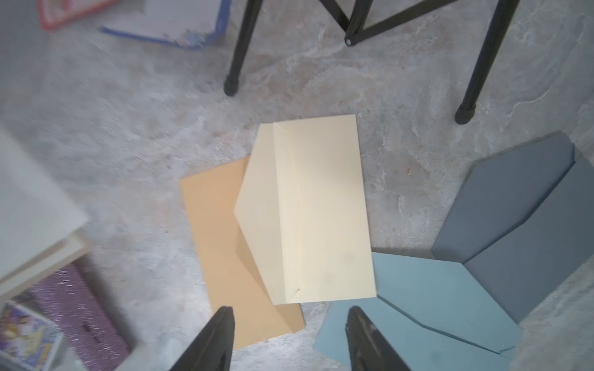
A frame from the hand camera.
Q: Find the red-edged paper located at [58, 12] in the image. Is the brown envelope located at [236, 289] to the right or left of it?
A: right
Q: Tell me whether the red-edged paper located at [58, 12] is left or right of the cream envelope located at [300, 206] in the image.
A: left
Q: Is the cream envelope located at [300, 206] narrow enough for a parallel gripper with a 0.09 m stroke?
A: no
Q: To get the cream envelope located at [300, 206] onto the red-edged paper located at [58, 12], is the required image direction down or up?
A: up
